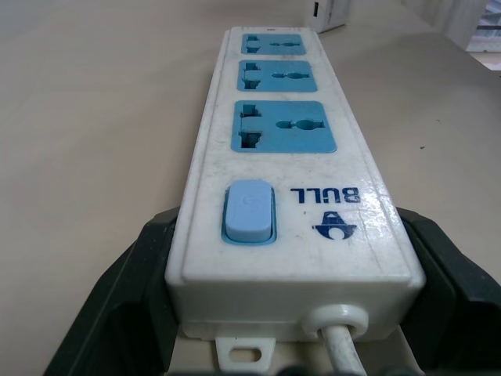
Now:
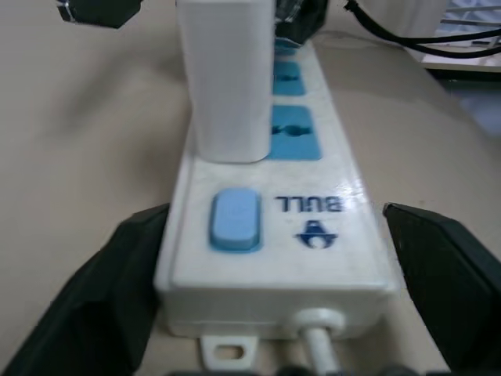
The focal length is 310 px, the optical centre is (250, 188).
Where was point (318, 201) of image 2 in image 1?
[336, 193]
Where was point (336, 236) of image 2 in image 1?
[355, 227]
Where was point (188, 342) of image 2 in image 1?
[203, 345]
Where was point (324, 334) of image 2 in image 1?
[346, 332]
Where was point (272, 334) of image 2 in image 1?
[292, 335]
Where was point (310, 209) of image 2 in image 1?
[327, 200]
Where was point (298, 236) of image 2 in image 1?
[315, 227]
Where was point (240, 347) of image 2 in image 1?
[257, 349]
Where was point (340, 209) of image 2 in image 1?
[358, 200]
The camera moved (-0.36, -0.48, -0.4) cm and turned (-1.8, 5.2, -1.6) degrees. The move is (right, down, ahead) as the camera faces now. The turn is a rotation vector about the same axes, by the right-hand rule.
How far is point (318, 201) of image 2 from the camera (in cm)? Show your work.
Same point in image 1: (336, 193)
Lens distortion: small
With the camera's turn undone = (336, 193) rotated by (1.8, -5.2, 1.6) degrees = (306, 185)
Parallax in y = 185 − 201 = -16 px
Pixels from centre = 185 − 188 = -3 px
Depth = (focal length × move down − pixels from centre × move ahead) / parallax = (310 × (-0.48) − (-3) × (-0.4)) / (-16) = (-148.8 − 1.2) / (-16) = -150 / (-16) = 9.4 cm
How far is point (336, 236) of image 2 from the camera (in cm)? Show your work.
Same point in image 1: (355, 227)
Lens distortion: small
With the camera's turn undone = (355, 227) rotated by (1.8, -5.2, 1.6) degrees = (323, 219)
Parallax in y = 219 − 236 = -17 px
Pixels from centre = 219 − 188 = 31 px
Depth = (focal length × move down − pixels from centre × move ahead) / parallax = (310 × (-0.48) − 31 × (-0.4)) / (-17) = (-148.8 − (-12.4)) / (-17) = -136.4 / (-17) = 8.0 cm
